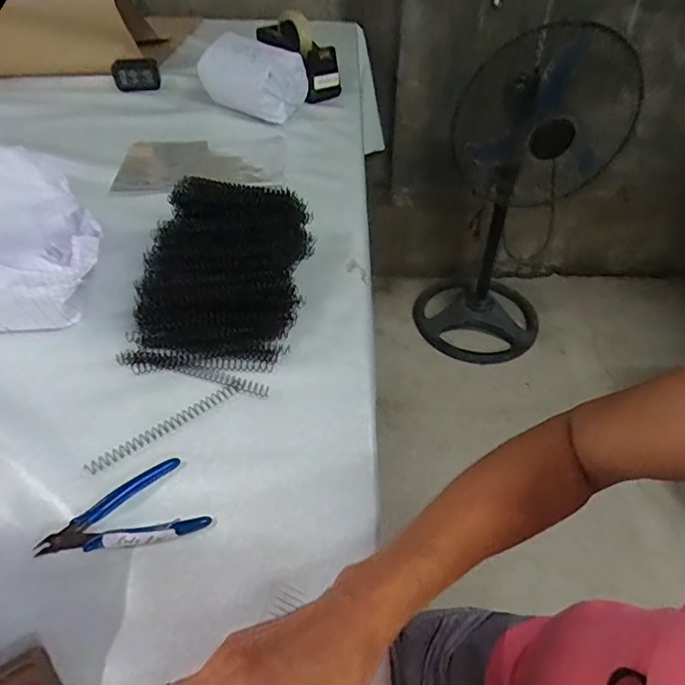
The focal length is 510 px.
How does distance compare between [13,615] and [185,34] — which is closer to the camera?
[13,615]

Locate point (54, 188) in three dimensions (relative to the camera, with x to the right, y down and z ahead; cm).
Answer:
(-34.5, -18.4, 60.6)

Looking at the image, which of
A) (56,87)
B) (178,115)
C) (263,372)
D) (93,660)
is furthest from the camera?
(56,87)

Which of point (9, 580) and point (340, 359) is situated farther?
point (340, 359)

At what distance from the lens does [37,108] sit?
106.4 centimetres

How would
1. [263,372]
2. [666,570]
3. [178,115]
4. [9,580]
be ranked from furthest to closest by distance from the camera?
1. [666,570]
2. [178,115]
3. [263,372]
4. [9,580]

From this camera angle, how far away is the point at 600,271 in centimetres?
209.1

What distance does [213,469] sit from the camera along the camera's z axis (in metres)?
0.447

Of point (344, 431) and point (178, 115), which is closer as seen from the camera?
point (344, 431)

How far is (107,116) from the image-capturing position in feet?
3.407

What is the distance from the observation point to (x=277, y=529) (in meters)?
0.408

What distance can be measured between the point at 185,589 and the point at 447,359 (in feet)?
4.653

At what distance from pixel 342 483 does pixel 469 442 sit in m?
1.155

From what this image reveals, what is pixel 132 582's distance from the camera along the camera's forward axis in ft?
1.249

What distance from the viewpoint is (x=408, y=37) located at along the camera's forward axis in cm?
147.1

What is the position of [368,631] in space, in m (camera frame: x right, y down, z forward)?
(0.014, 0.153, 0.268)

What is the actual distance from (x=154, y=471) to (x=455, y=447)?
1.174 meters

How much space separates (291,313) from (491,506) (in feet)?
0.983

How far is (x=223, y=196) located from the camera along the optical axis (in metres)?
0.613

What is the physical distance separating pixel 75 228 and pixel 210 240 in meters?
0.158

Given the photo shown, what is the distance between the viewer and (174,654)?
13.66 inches

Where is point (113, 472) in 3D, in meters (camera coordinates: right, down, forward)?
(-0.199, 0.113, 0.439)

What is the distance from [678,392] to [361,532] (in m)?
0.246
